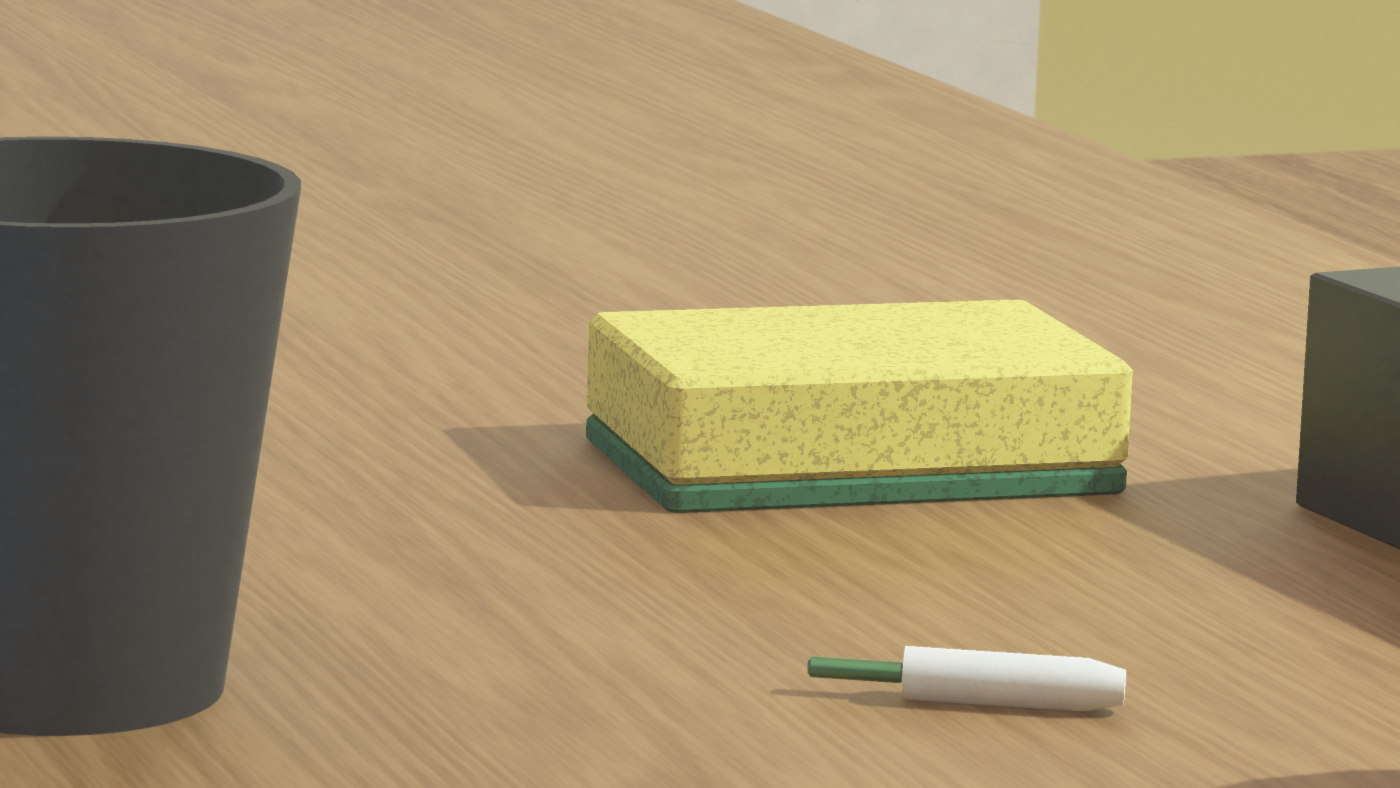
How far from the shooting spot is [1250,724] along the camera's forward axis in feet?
2.94

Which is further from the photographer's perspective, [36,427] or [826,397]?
[826,397]

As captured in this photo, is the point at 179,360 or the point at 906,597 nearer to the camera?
the point at 179,360

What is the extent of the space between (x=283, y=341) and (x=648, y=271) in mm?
131

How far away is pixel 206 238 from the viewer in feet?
2.77

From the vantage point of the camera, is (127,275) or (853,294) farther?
(853,294)

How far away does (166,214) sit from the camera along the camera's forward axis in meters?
0.91

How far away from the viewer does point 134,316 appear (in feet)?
2.76

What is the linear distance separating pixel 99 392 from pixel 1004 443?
26.8 cm

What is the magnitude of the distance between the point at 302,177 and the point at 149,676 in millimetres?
534

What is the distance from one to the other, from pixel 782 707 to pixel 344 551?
0.13 metres

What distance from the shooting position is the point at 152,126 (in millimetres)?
1462

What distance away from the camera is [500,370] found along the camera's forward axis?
45.62 inches

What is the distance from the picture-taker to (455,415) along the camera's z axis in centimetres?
111.2

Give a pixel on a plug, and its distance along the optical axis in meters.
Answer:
[987,678], 0.897 meters

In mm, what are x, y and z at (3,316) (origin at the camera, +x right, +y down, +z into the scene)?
(-120, -13, 836)

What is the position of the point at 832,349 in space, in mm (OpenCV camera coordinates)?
(29, -10, 1058)

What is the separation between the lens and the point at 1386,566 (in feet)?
3.31
